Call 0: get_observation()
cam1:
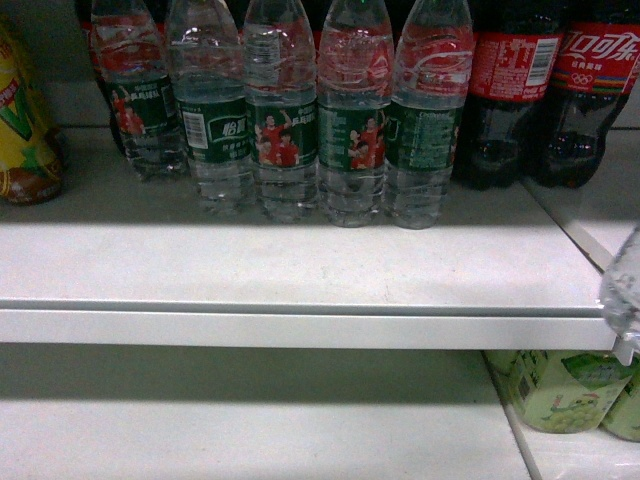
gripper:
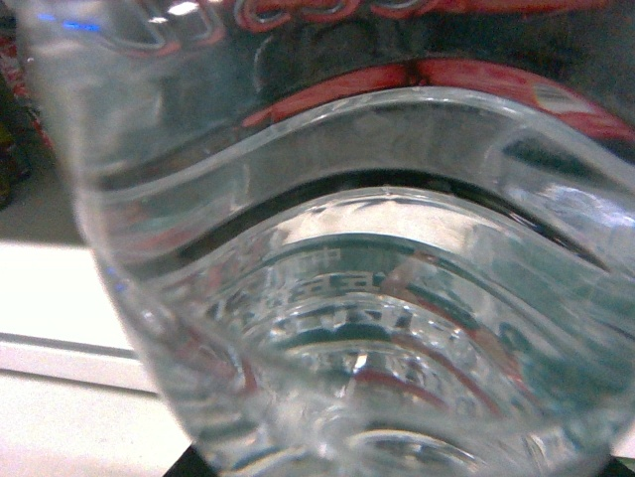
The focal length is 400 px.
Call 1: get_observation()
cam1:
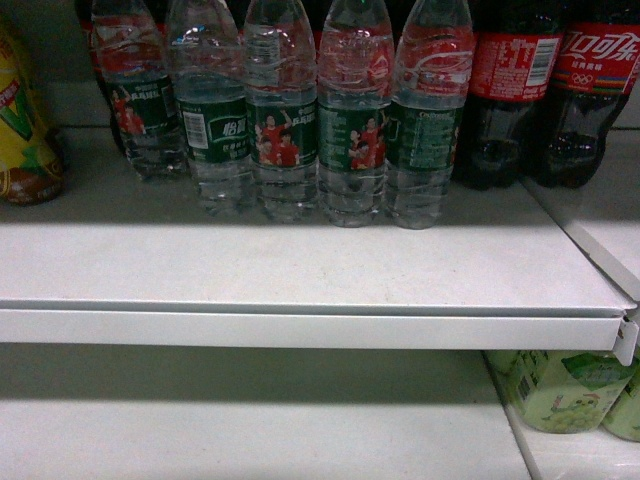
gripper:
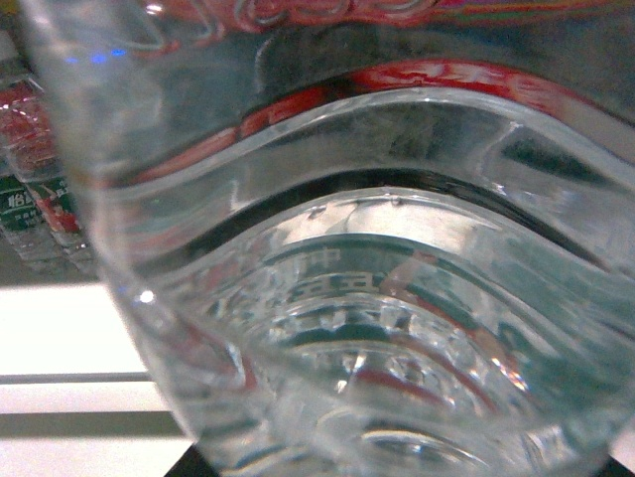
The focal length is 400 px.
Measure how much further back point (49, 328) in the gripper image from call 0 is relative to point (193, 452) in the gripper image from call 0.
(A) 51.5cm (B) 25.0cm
B

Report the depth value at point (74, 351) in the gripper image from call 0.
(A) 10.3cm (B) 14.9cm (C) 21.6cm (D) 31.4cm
D

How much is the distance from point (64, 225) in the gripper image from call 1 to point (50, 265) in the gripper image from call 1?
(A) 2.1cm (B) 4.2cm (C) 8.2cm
C

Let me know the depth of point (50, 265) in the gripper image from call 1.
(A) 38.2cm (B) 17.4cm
A

